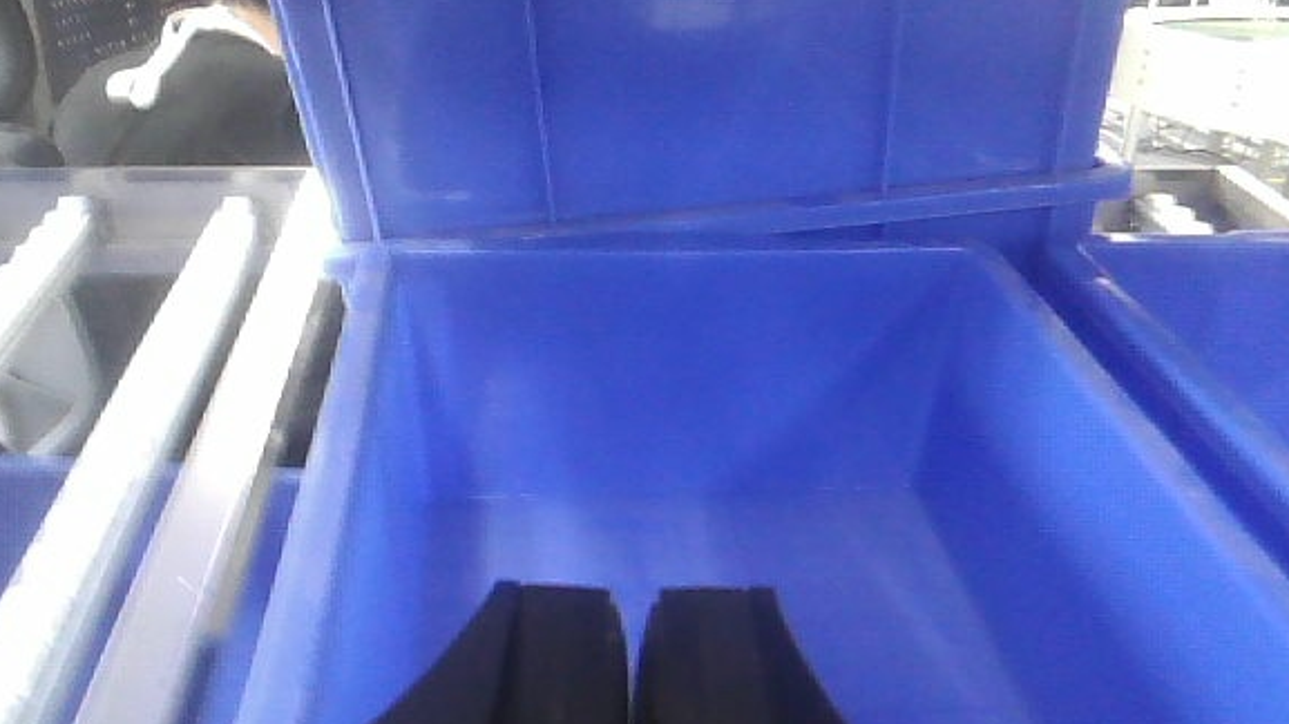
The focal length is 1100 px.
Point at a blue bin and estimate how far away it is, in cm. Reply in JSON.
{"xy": [517, 72], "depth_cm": 56.9}
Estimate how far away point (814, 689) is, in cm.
10.1
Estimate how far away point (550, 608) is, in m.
0.113
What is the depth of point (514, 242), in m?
0.605
